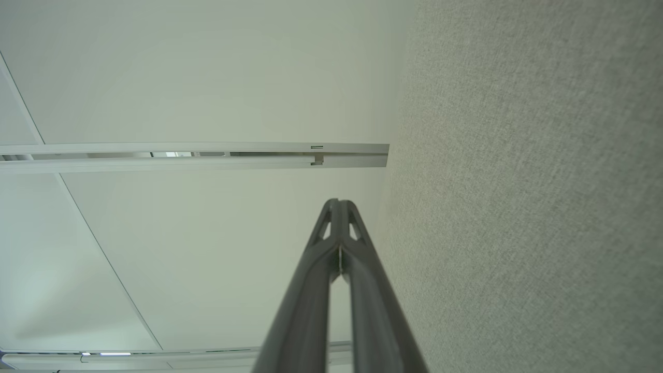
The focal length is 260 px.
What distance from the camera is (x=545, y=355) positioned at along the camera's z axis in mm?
140

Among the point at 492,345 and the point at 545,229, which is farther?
the point at 492,345

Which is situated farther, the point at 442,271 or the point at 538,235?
the point at 442,271

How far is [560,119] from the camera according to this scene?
13.0cm

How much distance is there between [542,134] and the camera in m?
0.14

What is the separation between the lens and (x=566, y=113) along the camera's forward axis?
0.13 meters

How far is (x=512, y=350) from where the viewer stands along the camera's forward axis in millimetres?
163

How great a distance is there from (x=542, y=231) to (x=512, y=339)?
7.8 cm

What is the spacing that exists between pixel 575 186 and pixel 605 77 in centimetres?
5.1

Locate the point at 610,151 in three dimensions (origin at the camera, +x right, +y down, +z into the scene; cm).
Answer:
(12.3, -1.5, 10.7)

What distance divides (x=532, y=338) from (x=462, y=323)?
7.4 centimetres

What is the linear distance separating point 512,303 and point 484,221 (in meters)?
0.06

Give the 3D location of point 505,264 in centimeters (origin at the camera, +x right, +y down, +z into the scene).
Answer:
(11.7, 5.2, 16.9)

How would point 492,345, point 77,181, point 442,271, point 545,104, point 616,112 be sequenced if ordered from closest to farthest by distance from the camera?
point 616,112
point 545,104
point 492,345
point 442,271
point 77,181

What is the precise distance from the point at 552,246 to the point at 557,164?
0.146 ft

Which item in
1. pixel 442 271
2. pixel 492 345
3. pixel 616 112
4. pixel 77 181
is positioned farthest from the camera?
pixel 77 181

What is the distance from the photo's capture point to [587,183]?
117 millimetres

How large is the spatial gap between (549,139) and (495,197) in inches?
2.07

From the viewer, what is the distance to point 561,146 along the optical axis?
0.425ft

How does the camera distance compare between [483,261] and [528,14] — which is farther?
[483,261]

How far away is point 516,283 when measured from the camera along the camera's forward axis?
160 mm

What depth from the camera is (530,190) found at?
0.15m

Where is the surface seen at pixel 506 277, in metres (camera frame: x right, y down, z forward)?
(0.117, 0.061, 0.167)
